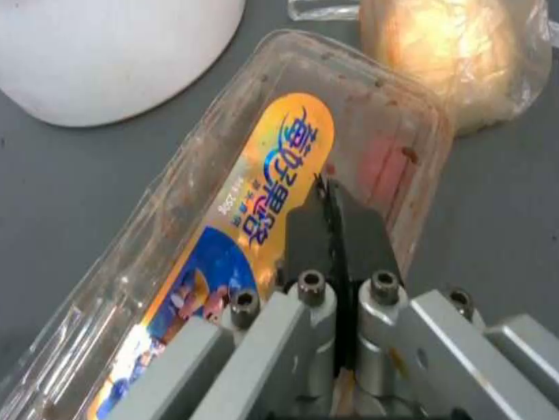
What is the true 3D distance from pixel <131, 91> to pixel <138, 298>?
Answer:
0.098 m
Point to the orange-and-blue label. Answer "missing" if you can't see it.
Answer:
<278, 172>
